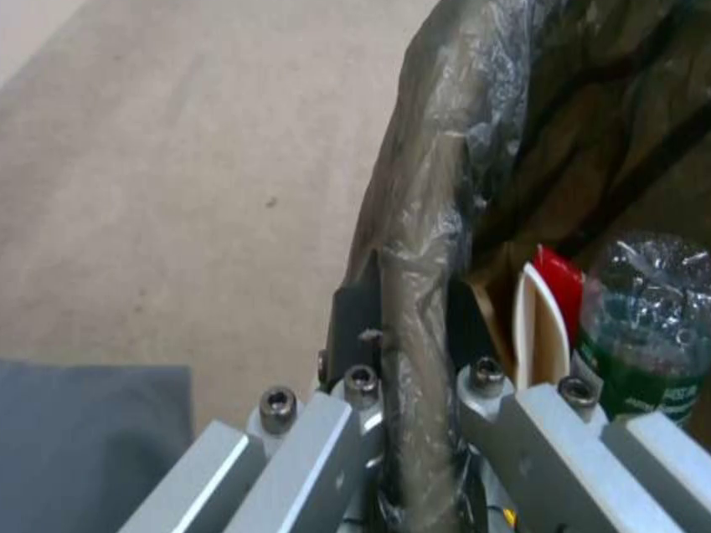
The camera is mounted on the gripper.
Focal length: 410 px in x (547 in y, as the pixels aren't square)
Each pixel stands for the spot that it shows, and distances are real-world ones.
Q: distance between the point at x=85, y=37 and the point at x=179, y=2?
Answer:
Measured in 3D, the distance from the point at x=85, y=37 to the point at x=179, y=2 is 266 millimeters.
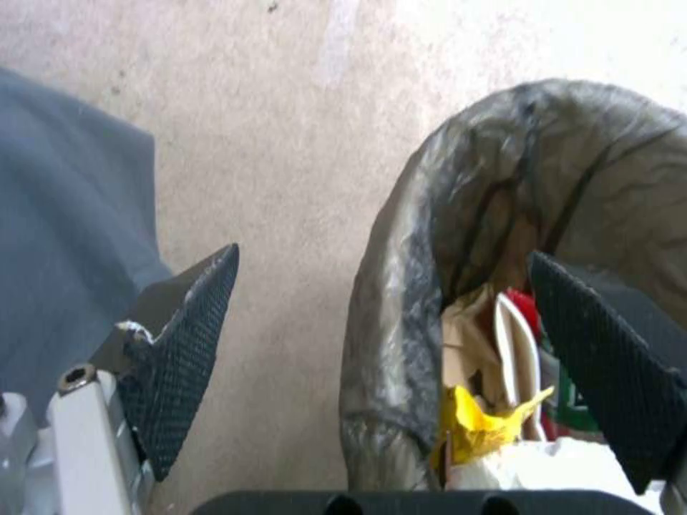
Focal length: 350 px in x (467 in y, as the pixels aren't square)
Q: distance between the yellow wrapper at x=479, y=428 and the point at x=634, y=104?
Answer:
Measured in 3D, the distance from the yellow wrapper at x=479, y=428 to the point at x=634, y=104 is 165 millimeters.
